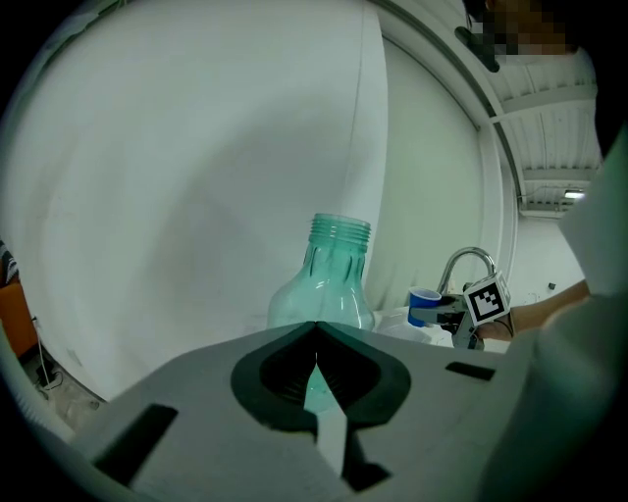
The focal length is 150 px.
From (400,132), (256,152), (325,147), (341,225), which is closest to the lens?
(341,225)

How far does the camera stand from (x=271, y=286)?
257 millimetres

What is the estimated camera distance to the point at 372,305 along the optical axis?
1.702 feet

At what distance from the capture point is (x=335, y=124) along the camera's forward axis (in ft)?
0.81

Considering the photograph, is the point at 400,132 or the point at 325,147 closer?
the point at 325,147

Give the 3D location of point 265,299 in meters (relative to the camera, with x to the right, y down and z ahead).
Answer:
(-0.090, 0.094, 0.257)

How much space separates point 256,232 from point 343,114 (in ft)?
1.01

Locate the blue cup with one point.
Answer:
[423,302]

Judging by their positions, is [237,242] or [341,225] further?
[237,242]

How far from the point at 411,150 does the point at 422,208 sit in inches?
10.21

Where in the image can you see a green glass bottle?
(330, 284)

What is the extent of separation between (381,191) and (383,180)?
2.7 centimetres

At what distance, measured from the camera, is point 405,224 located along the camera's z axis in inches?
20.64

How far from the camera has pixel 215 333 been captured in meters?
0.24

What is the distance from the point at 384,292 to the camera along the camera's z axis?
0.53 m

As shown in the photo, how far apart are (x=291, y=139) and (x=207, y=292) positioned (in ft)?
1.03

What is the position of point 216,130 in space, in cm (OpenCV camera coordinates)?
(-17.2, -20.7, 18.9)

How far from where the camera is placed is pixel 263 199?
0.23m

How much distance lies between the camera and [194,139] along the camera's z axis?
18.0cm
